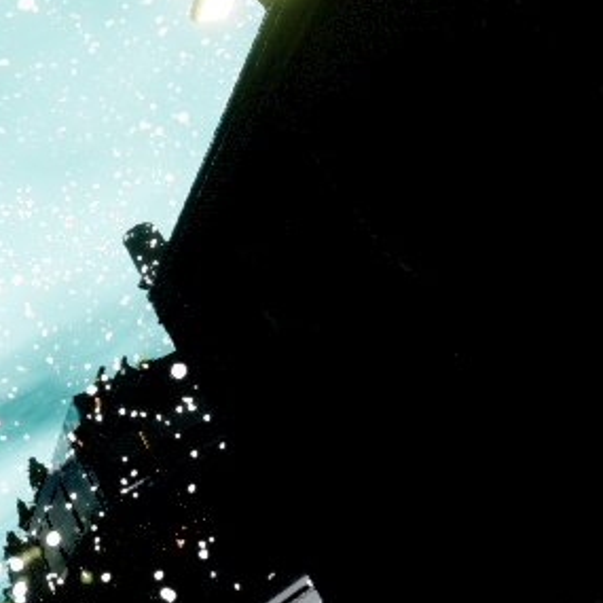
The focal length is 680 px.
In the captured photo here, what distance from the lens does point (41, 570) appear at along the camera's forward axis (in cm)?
6095

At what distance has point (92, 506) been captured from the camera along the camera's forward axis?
33534mm

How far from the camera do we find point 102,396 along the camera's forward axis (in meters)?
19.5

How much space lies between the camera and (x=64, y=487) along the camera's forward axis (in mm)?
37166

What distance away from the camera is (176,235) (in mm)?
5285
